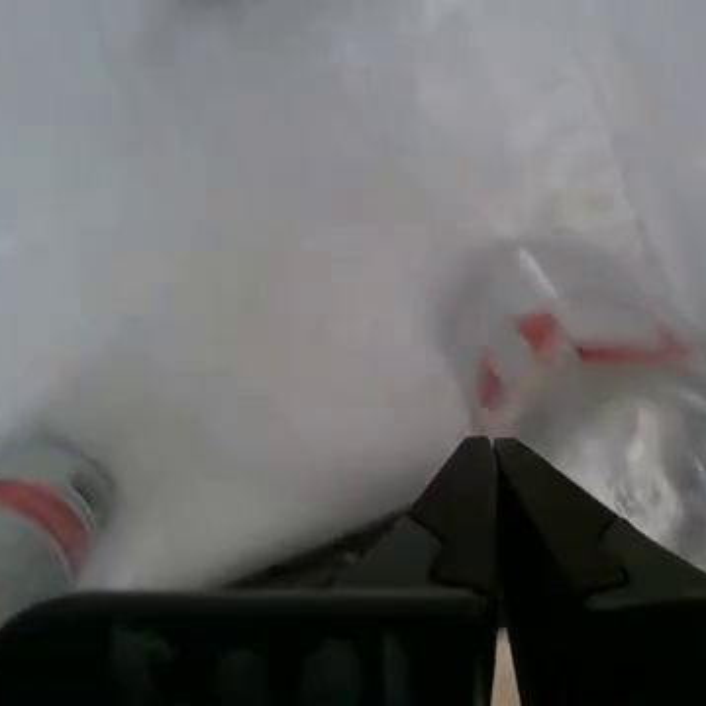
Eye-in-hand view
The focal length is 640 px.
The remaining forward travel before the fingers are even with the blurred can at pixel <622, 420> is 1.3 inches.
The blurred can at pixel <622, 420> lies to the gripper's right.
